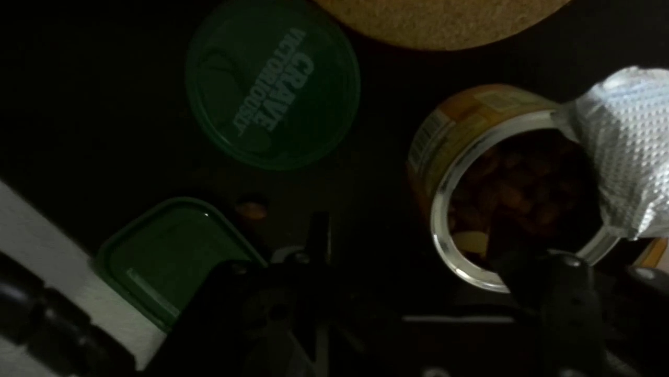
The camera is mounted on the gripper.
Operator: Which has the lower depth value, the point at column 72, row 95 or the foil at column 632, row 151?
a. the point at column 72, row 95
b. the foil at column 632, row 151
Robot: b
